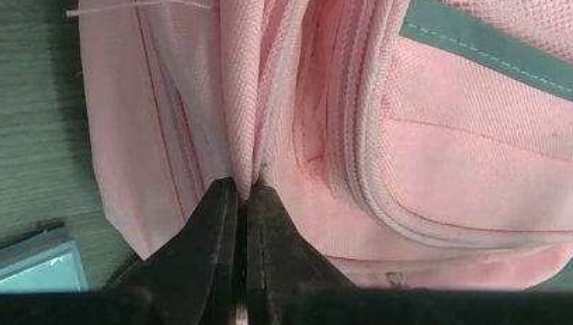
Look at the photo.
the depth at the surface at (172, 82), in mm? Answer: 153
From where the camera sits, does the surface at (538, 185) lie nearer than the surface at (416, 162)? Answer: nope
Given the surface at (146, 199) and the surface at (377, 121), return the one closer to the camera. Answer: surface at (377, 121)
